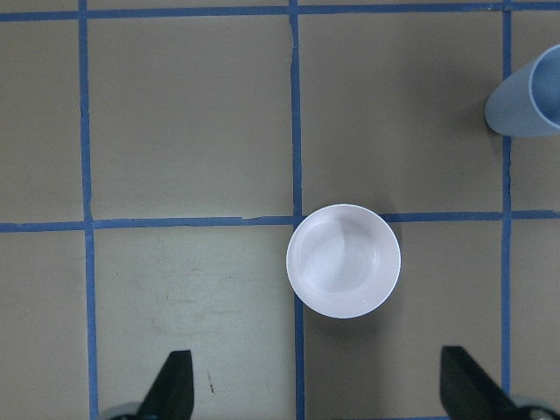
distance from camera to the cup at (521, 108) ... 0.381 m
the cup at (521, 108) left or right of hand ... right
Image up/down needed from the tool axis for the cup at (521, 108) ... up
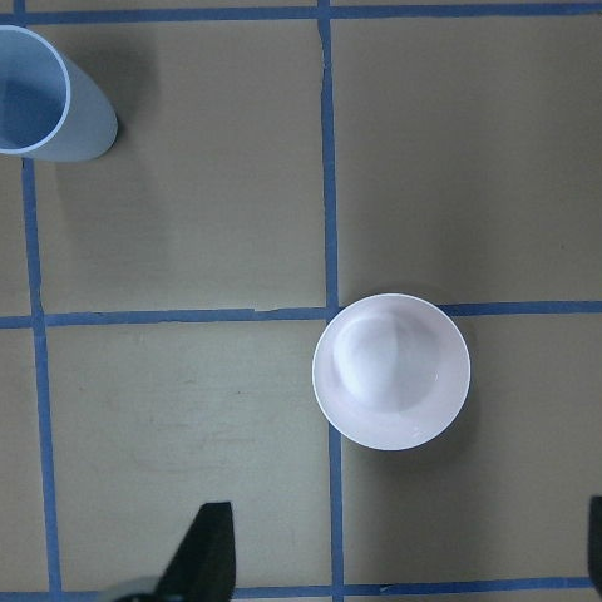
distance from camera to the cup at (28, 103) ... 0.439 m
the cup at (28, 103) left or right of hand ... left
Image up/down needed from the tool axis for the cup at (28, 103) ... up
